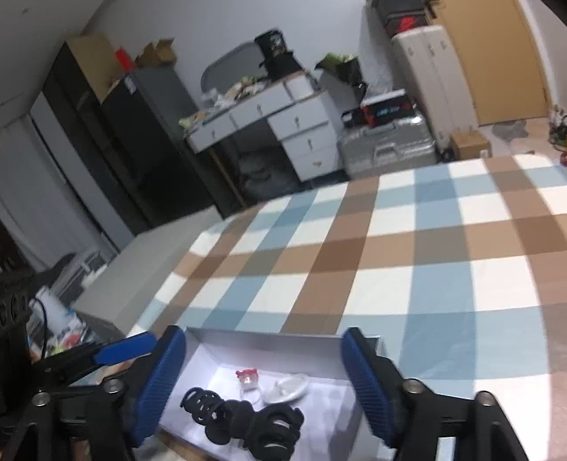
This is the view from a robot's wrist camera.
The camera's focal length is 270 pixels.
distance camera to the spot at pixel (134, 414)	57 mm.
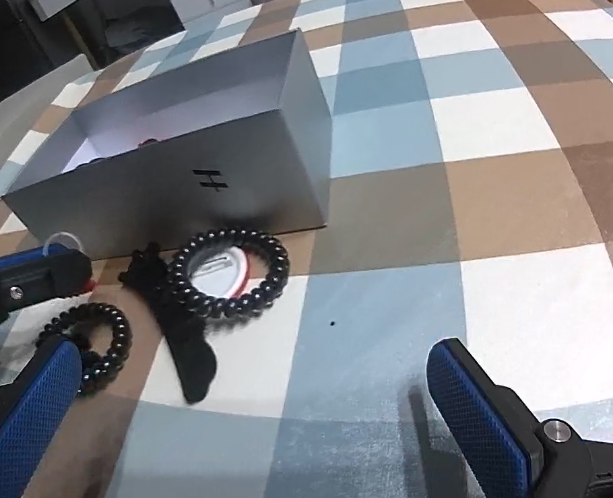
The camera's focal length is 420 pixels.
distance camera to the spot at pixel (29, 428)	71 mm.
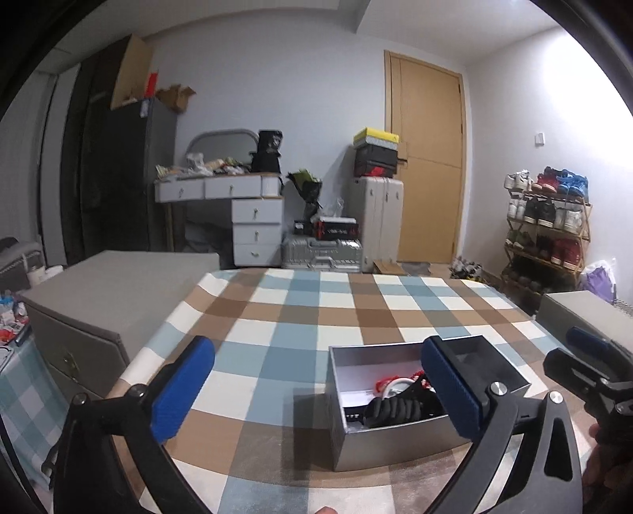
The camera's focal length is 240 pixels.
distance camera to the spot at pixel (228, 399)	213 mm.
